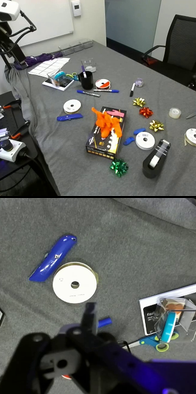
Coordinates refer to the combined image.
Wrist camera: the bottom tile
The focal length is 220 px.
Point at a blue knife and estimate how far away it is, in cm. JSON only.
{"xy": [53, 258], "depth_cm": 48.5}
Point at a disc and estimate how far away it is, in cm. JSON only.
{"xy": [66, 288], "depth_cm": 52.0}
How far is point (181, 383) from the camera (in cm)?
7.9
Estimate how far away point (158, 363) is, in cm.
9.6
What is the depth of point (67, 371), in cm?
11.5
